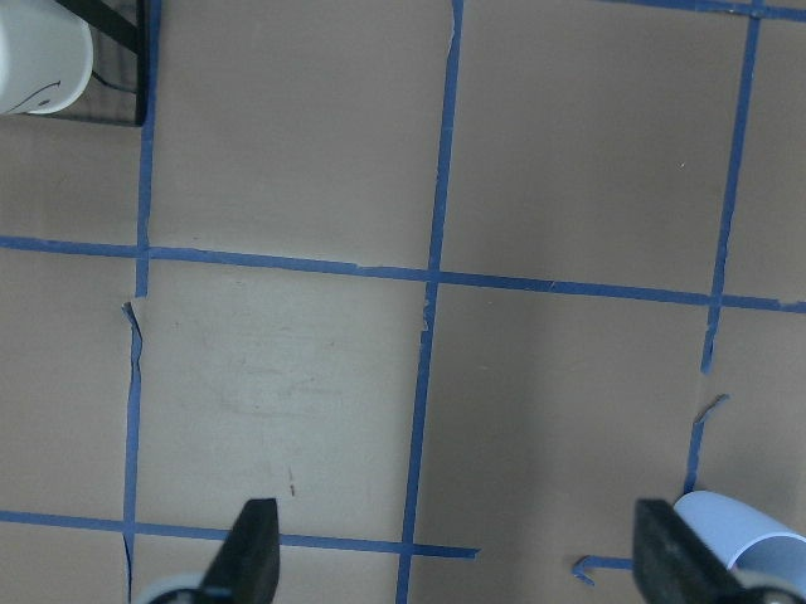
Q1. how far in front of the tool tip is the cup seen at <751, 541>, along the approach
In metres, please. Roughly is fine. Return JSON.
A1. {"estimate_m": 0.23}

Q2. In the wrist cam, what up/down offset separates the end effector's pointing axis from the cup seen at <751, 541>? In metres, please. Roughly is fine. Return JSON. Count up as positive.
A2. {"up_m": -0.13}

Q3. State whether the cup seen at <751, 541> appears left or right of the gripper. Return JSON.
A3. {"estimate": "right"}

